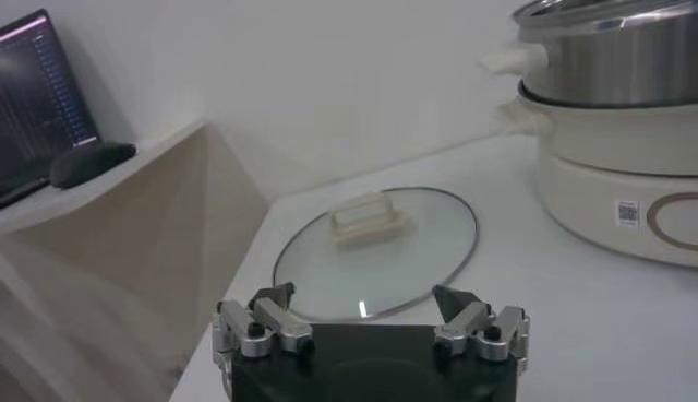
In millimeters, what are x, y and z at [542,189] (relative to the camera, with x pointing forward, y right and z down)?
(400, 215, -15)

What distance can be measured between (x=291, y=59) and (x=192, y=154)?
0.905 ft

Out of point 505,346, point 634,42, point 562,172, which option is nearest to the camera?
point 505,346

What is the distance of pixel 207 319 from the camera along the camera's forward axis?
0.92 m

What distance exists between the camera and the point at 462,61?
0.60 meters

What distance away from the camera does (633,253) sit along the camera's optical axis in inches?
12.29

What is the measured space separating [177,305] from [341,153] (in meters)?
0.59

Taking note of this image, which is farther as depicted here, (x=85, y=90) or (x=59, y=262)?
(x=59, y=262)

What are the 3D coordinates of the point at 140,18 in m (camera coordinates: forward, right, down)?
(0.603, -0.358, -0.314)

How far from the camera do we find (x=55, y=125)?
64.9 centimetres

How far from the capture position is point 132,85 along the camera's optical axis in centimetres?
65.8

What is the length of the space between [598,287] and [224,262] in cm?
73.5

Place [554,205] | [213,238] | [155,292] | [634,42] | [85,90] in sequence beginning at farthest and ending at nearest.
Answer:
[155,292] > [213,238] > [85,90] > [554,205] > [634,42]

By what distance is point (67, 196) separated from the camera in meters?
0.42

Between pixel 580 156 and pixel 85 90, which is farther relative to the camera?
pixel 85 90

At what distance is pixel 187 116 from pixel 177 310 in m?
0.52

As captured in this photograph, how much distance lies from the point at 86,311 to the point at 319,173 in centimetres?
76.0

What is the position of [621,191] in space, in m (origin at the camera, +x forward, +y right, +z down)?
(0.292, 0.222, -0.010)

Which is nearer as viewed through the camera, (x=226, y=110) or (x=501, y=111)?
(x=501, y=111)

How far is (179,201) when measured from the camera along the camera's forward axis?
76.0 centimetres

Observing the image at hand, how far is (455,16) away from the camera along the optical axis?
567 mm

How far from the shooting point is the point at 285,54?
613 millimetres

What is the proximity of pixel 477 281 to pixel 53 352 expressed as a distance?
1.12 meters
